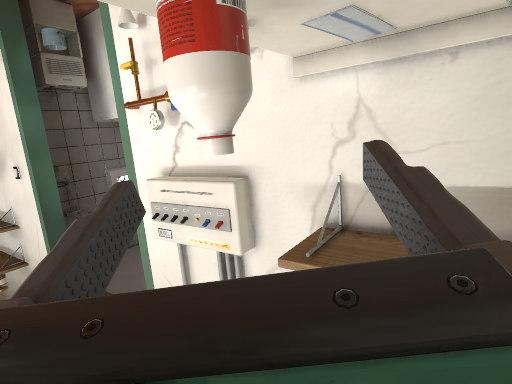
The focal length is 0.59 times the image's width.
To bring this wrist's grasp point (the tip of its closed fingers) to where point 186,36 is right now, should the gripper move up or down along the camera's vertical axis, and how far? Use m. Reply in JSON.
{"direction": "up", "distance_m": 0.120}

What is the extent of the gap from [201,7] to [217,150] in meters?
0.117

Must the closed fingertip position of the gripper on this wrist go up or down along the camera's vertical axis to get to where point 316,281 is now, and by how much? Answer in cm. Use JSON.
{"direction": "down", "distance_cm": 2.4}

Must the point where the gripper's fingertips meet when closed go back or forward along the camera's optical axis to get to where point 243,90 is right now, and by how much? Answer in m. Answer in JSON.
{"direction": "forward", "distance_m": 0.122}

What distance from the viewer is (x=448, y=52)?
0.629 m

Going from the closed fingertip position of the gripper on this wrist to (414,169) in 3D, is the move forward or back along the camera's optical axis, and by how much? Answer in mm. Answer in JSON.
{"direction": "back", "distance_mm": 39}

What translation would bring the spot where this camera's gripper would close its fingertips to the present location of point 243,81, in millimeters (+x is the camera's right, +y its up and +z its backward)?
(-7, 91, -120)

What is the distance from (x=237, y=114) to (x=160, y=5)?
0.108 meters

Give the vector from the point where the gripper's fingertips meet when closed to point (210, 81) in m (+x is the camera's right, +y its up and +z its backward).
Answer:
(-0.034, 0.085, -0.104)

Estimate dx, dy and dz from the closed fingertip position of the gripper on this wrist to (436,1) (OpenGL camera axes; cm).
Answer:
(29.5, 30.0, -34.7)

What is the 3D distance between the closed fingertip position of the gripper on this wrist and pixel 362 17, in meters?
0.517

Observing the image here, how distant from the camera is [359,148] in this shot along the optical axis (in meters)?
0.771

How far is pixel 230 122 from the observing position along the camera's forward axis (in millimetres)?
289

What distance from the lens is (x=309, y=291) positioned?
2.38 inches

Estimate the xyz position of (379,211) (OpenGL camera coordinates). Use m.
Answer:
(0.309, -0.049, -0.775)

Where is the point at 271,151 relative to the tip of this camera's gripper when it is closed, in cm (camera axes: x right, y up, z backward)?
(5.0, 11.4, -76.8)

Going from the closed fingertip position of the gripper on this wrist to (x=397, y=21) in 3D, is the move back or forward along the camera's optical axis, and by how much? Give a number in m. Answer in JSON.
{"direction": "forward", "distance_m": 0.431}

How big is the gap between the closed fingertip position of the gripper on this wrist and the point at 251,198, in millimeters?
849

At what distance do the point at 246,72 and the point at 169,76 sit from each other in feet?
0.221

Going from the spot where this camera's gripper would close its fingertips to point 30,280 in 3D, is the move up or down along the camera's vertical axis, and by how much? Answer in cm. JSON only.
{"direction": "down", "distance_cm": 3.4}
